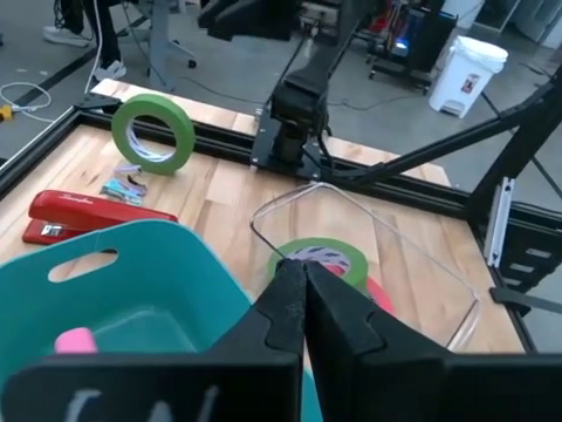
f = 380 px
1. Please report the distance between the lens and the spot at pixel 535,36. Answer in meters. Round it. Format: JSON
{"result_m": 5.0}
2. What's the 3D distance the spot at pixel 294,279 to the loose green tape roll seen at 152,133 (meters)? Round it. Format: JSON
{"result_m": 0.6}
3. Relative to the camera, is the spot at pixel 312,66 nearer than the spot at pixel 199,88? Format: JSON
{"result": true}
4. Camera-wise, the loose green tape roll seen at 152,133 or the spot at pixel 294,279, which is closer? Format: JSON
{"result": "spot at pixel 294,279"}
